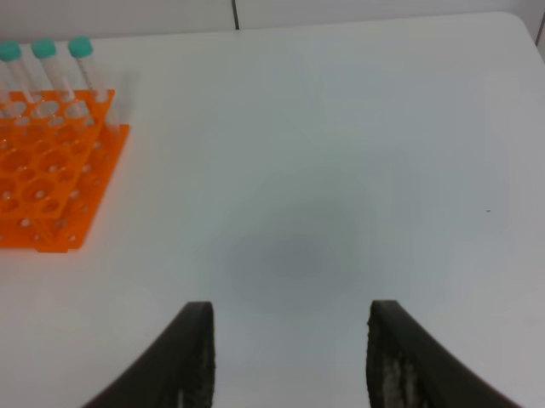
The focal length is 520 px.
Q1. How much distance separates the camera from pixel (91, 263)? Use a full sentence.
A1. From where the picture was taken, pixel (91, 263) is about 456 mm away.

Q2. what is distance of pixel (177, 183) to the camera
Use a full sentence.
A2. The z-distance from the camera to pixel (177, 183) is 512 mm.

Q3. I need to know which of pixel (416, 344) and pixel (25, 216) is farther from the camera. Use a full sentence.
A3. Between pixel (416, 344) and pixel (25, 216), the more distant from the lens is pixel (25, 216).

Q4. Tell me how far into the scene pixel (519, 318) sits, measured from the camera. Use a full sentence.
A4. The range from the camera to pixel (519, 318) is 399 mm.

Q5. Tell me the distance from the viewpoint to pixel (483, 36). Use a full sentence.
A5. The distance from the camera to pixel (483, 36) comes out to 635 mm.

Q6. How far from the camera would you say pixel (62, 389) is? Use a full sentence.
A6. The depth of pixel (62, 389) is 385 mm.

